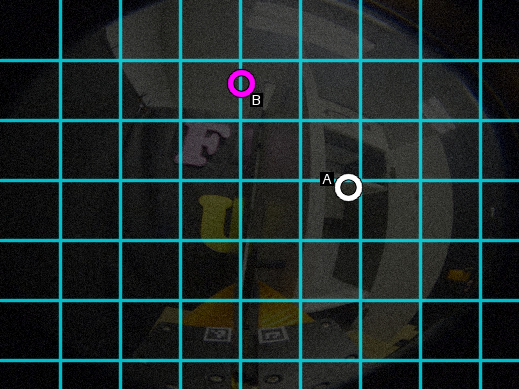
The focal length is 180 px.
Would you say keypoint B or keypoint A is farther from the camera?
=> keypoint B
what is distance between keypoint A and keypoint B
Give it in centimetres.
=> 87.7
